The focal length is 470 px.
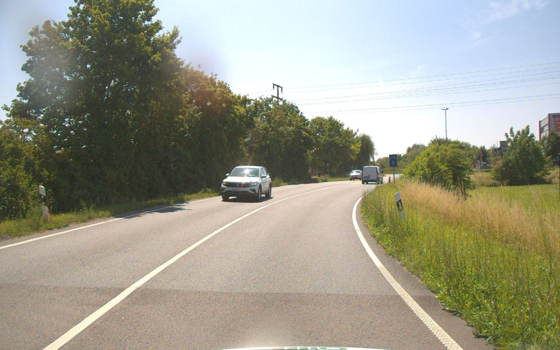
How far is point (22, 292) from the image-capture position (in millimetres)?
5857

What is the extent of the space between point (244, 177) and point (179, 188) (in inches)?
207

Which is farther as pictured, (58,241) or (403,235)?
(58,241)

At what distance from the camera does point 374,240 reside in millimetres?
10844

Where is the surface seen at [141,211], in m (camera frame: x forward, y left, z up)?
(16.37, 4.96, -1.32)

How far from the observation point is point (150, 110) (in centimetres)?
2171

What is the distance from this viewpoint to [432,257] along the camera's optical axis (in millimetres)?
7155

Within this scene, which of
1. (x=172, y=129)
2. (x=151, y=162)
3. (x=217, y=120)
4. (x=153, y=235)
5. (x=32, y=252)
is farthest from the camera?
(x=217, y=120)

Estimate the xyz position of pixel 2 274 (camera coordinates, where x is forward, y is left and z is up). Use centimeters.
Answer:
(682, 408, -141)

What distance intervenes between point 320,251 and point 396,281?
259cm

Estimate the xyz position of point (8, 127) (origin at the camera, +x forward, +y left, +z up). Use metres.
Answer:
(15.47, 9.06, 1.41)

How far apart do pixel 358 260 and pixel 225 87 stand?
26.5m

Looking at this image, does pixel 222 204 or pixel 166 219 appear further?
pixel 222 204

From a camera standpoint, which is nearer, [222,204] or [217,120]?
[222,204]

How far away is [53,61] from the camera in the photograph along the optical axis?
61.0 feet

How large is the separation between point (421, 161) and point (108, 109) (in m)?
18.8

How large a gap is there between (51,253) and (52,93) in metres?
11.2

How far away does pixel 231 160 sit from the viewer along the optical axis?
35.7 metres

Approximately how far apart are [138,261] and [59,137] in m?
11.8

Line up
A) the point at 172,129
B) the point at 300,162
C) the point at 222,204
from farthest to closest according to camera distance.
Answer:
the point at 300,162 > the point at 172,129 > the point at 222,204

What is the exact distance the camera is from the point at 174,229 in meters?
12.1

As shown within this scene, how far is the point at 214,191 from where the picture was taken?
1023 inches

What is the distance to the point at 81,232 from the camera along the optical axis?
1117 cm
